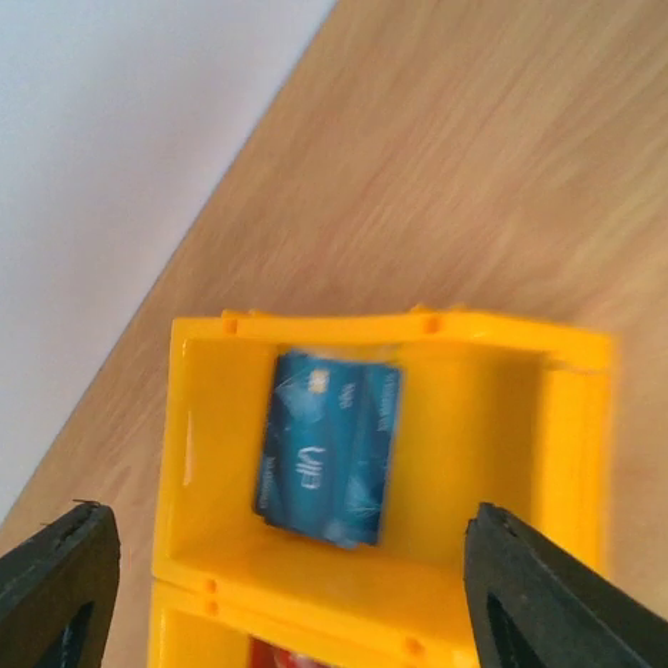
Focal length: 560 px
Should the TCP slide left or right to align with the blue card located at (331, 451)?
right
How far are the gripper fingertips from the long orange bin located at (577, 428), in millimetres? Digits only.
153
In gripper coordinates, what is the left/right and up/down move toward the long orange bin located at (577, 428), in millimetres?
right by 105, then down by 48
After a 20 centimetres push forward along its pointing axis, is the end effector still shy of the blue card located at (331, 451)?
no
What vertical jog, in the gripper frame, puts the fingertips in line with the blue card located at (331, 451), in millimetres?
down by 100
